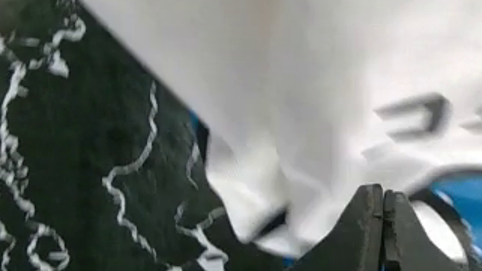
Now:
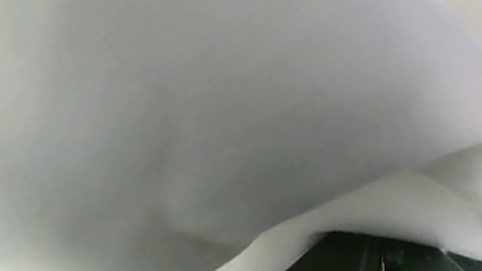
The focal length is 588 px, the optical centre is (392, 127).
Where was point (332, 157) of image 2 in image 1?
out of view
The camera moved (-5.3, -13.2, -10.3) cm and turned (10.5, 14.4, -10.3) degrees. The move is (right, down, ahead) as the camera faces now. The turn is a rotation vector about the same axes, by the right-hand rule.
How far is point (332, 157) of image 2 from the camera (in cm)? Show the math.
In image 1: out of view, so can't triangulate
Estimated depth ≈ 11.1 cm
